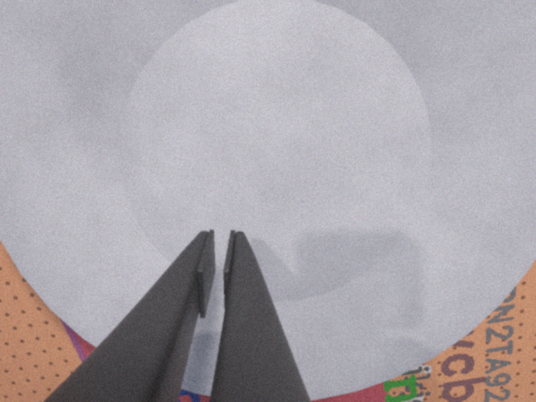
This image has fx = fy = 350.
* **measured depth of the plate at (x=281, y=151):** 5.5 inches
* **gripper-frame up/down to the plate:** up 1.2 inches
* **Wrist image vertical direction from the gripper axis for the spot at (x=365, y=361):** down
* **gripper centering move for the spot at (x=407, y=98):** right 2.8 inches; up 2.0 inches
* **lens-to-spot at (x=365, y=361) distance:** 6.5 inches
